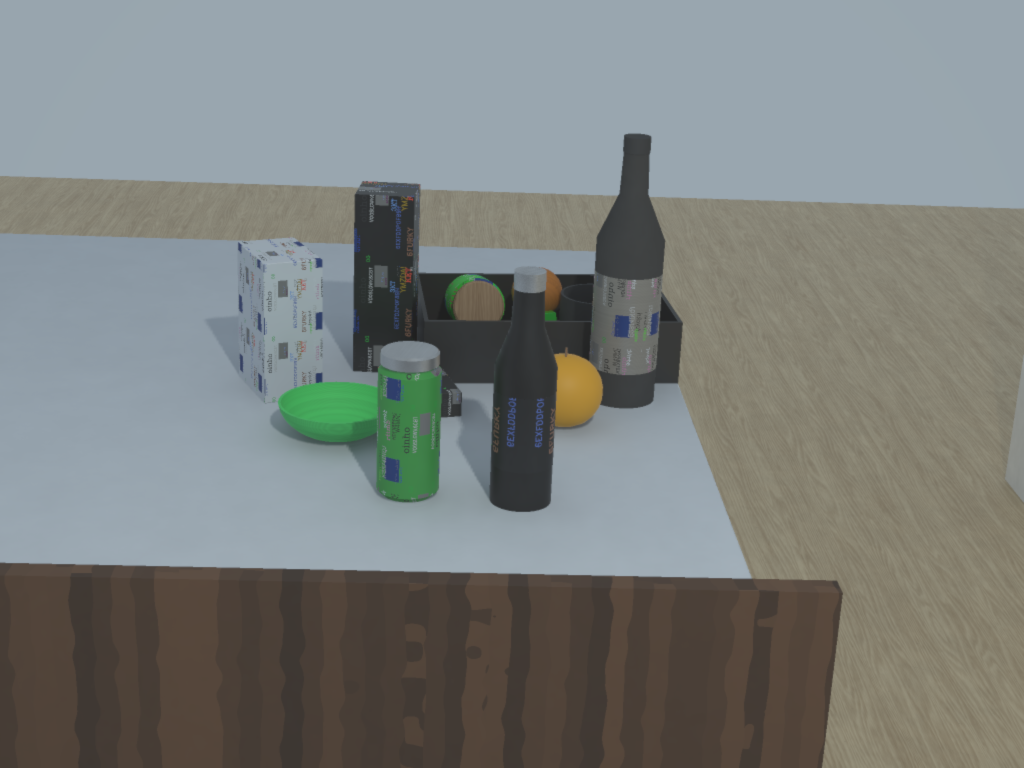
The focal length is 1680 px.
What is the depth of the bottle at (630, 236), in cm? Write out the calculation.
Actual span ≈ 30.5 cm
Edge pixels: (620, 407), (637, 133)
Apparent span = √((637 − 620)² + (407 − 133)²) = 275 px
Depth = focal length × actual span ÷ apparent span = 1680 × 30.5 ÷ 275 = 186.3 cm
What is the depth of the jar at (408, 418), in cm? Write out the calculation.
Actual span ≈ 15.4 cm
Edge pixels: (406, 502), (411, 341)
Apparent span = √((411 − 406)² + (502 − 341)²) = 161 px
Depth = focal length × actual span ÷ apparent span = 1680 × 15.4 ÷ 161 = 160.7 cm
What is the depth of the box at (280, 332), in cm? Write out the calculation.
Actual span ≈ 17.5 cm
Edge pixels: (279, 238), (281, 394)
Apparent span = √((281 − 279)² + (394 − 238)²) = 156 px
Depth = focal length × actual span ÷ apparent span = 1680 × 17.5 ÷ 156 = 188.5 cm
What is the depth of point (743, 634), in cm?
121.2
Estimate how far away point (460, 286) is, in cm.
197.3
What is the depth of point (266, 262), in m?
1.802
